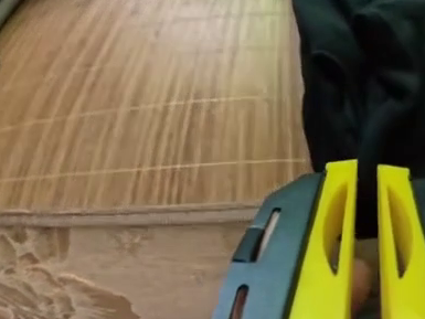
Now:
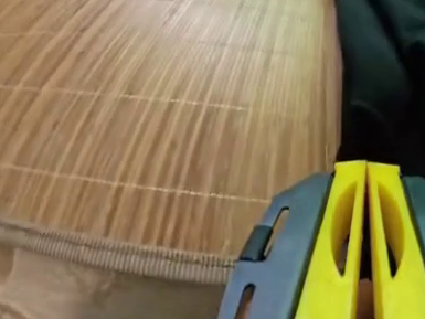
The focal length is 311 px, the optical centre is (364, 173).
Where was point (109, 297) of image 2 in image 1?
[142, 248]
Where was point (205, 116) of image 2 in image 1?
[193, 110]
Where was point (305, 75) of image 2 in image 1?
[266, 62]
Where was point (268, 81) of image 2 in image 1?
[237, 72]
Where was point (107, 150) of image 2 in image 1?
[126, 148]
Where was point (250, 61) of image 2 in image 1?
[221, 60]
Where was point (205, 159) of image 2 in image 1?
[196, 140]
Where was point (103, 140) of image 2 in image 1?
[122, 142]
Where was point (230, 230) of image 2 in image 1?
[217, 185]
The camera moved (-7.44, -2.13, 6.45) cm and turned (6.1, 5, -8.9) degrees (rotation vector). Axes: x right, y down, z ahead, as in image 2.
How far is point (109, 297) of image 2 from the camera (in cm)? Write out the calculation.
Match in image 1: (142, 248)
Lens distortion: too large to triangulate
Depth by eye ≈ 15.3 cm
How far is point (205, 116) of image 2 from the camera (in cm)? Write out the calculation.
Match in image 1: (193, 110)
Lens distortion: too large to triangulate
Depth by eye ≈ 23.2 cm
